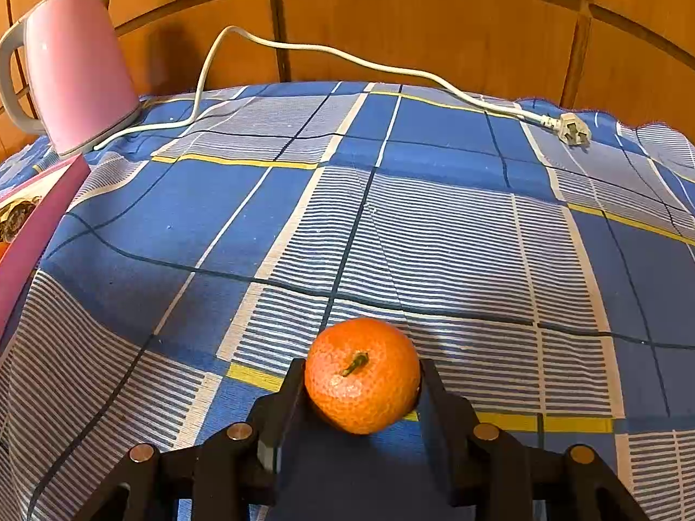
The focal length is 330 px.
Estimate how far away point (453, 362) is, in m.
0.124
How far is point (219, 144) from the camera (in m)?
0.251
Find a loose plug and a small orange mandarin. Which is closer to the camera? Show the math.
Loose plug: at (573, 129), depth ≈ 25.1 cm
Small orange mandarin: at (362, 373), depth ≈ 9.3 cm
Compare the depths: 9.3 < 25.1
Answer: small orange mandarin
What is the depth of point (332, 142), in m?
0.244
